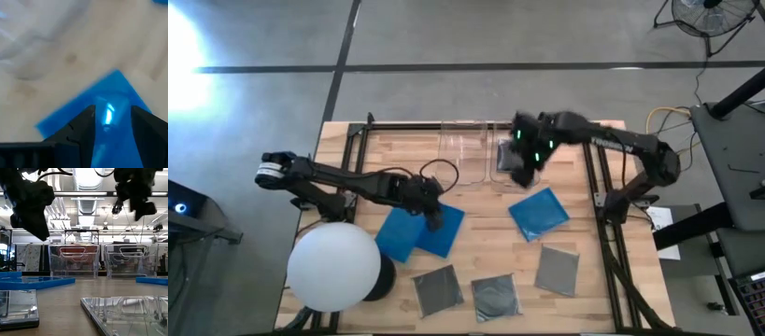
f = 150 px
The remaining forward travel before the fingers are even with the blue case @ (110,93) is 11.6 cm.
